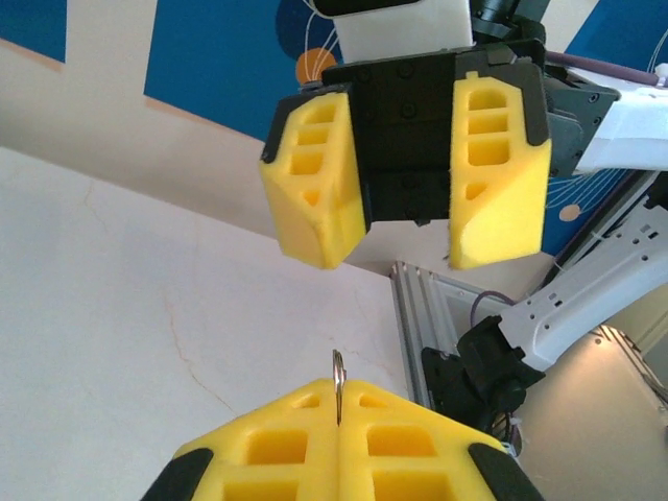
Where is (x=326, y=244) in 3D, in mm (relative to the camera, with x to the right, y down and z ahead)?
(-2, -1, 114)

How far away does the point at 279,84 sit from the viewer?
1.989 ft

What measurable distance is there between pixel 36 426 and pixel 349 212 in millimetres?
368

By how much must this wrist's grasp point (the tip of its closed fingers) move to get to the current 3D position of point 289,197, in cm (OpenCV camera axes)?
(-1.4, -5.0, 2.4)

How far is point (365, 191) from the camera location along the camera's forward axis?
0.179 meters

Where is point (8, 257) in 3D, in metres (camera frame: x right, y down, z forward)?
(-0.368, 0.008, 0.459)

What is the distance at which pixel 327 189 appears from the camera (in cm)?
11.7

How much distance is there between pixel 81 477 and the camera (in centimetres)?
33.1

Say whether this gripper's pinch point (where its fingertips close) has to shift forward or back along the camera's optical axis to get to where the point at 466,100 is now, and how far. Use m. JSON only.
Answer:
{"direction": "forward", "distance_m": 0.033}

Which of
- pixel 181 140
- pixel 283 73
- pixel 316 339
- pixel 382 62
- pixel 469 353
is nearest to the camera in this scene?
pixel 382 62

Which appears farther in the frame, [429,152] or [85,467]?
[85,467]

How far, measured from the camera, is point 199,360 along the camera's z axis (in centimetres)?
45.5

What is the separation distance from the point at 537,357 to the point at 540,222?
37.5cm

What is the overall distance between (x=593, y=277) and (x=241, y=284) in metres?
0.424

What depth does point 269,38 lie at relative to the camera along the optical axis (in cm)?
57.0

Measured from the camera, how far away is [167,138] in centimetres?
65.4

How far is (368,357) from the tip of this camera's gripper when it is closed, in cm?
48.3

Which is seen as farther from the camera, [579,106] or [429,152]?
[579,106]

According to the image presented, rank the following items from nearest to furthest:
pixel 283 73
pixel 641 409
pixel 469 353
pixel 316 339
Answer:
pixel 469 353
pixel 316 339
pixel 283 73
pixel 641 409

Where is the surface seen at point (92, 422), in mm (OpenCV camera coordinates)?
(-217, 155, 364)

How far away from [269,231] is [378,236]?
20.0 cm

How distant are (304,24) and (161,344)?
1.489 ft

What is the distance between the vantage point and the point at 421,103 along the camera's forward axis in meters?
0.158

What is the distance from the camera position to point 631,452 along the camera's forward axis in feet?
2.058

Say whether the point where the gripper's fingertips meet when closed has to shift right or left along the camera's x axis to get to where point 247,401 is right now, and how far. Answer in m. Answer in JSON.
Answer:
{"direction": "left", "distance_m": 0.095}

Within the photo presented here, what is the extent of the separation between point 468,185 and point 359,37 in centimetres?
9.1

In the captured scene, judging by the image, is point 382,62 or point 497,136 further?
point 382,62
